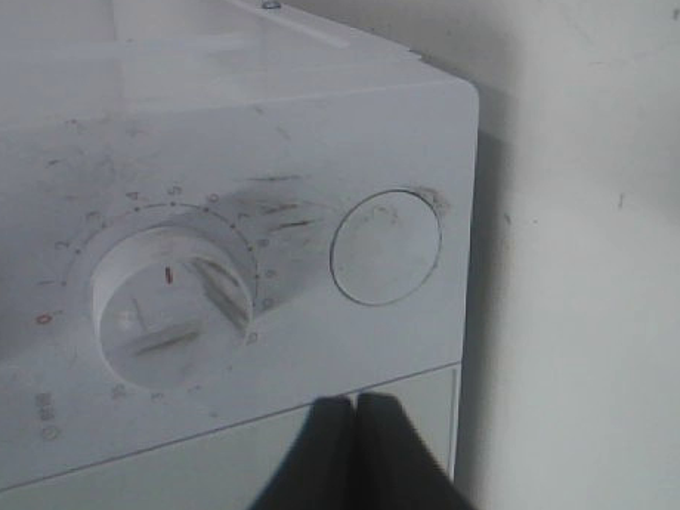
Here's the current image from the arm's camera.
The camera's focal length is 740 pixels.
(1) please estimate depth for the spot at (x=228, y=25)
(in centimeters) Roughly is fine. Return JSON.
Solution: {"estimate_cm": 29}
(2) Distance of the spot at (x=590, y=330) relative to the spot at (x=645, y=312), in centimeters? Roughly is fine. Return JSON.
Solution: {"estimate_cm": 2}
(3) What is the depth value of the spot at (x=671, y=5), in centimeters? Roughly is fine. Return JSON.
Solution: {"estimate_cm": 16}
